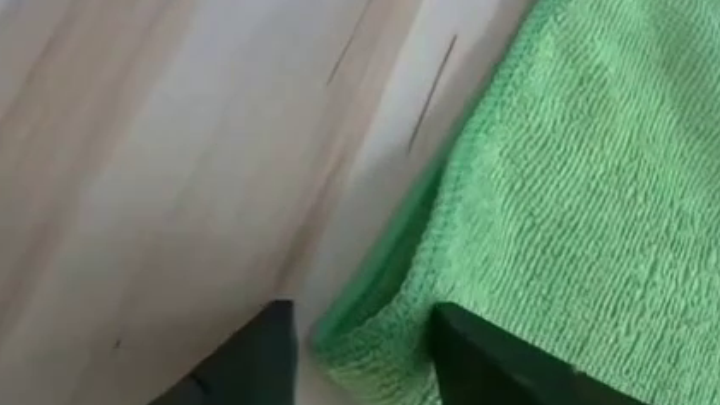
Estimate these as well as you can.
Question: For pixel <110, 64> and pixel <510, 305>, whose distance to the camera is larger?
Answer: Pixel <510, 305>.

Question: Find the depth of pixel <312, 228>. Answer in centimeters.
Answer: 9.9 cm.

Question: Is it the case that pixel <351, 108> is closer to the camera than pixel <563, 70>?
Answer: Yes.

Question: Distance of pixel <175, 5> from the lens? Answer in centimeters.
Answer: 9.5 cm.

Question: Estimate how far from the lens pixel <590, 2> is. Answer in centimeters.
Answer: 13.9 cm.

